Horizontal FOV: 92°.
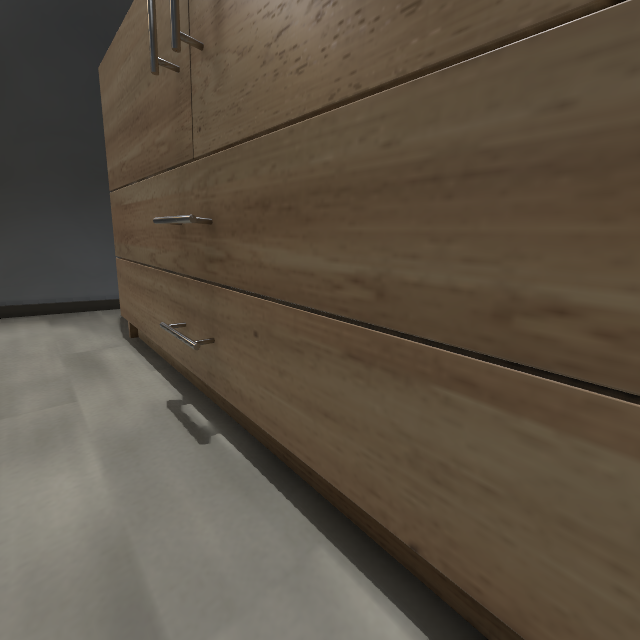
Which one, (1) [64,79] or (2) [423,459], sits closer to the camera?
(2) [423,459]

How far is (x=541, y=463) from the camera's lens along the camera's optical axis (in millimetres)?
201

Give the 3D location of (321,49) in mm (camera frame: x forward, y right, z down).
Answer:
(292, 1, -258)

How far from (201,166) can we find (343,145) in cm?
31.2

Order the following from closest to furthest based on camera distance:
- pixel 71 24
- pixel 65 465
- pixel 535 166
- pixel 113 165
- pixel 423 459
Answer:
1. pixel 535 166
2. pixel 423 459
3. pixel 65 465
4. pixel 113 165
5. pixel 71 24

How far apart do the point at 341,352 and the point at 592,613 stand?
0.25 m

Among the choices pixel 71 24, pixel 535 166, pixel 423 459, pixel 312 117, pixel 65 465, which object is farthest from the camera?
pixel 71 24

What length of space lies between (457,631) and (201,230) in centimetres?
60.8

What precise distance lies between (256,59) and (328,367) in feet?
1.22

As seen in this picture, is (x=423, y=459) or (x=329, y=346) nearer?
(x=423, y=459)

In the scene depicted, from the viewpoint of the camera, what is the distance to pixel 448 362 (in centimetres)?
23.8

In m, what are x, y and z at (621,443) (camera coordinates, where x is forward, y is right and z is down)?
(0.172, 0.169, 0.069)

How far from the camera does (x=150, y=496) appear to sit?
425 millimetres

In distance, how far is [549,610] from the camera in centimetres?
20.8

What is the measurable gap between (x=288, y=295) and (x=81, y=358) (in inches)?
32.75

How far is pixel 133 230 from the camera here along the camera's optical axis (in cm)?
82.1

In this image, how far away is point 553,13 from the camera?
6.74 inches

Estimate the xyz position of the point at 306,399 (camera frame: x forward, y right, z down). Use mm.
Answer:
(371, -16, 96)

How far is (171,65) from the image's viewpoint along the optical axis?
50.2 cm

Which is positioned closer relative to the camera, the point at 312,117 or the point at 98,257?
the point at 312,117

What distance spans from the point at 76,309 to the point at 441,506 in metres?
1.65

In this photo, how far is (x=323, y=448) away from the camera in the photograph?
35.9cm

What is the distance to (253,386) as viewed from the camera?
0.46 metres
